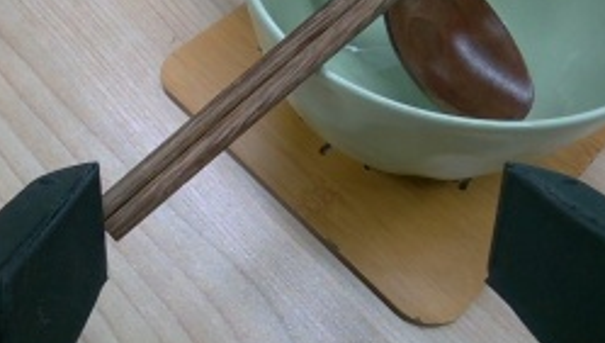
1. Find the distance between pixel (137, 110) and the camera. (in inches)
7.8
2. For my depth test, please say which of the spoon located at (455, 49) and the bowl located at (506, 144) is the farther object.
spoon
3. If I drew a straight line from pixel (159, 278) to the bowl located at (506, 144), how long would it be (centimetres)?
11.0
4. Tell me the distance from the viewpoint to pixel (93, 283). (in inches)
3.3
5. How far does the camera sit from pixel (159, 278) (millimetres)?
168
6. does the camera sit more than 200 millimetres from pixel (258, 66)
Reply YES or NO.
NO.
